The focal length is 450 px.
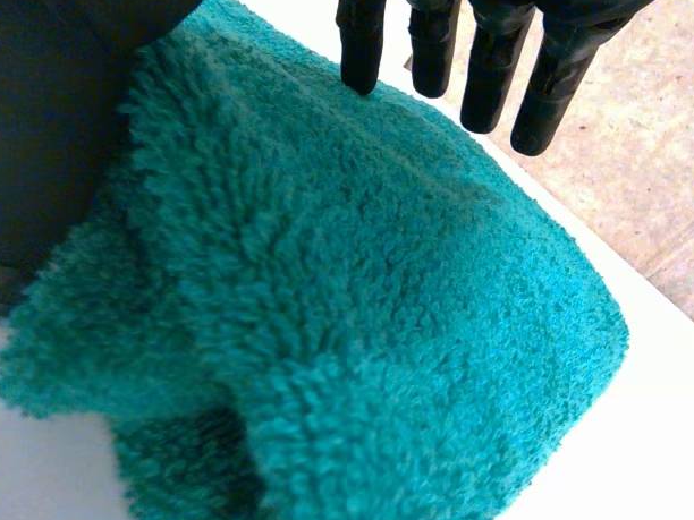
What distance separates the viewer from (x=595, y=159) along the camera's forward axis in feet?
2.108

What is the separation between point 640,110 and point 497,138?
20.5cm

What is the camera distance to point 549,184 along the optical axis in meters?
0.687

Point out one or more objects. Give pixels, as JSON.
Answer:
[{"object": "fluffy green towel", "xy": [358, 316]}]

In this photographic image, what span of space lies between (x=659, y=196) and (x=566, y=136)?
0.508 ft

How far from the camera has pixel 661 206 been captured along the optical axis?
0.587 meters

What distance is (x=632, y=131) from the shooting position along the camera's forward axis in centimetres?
61.2

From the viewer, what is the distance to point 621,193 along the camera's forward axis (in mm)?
619

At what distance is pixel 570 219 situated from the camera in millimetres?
634

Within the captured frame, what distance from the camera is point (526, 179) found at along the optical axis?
67.6 centimetres

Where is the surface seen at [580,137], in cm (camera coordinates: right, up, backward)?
(34.5, 18.1, -65.8)

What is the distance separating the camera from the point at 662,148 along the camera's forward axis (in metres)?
0.587

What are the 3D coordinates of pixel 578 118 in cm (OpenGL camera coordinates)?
(34.5, 21.1, -65.9)
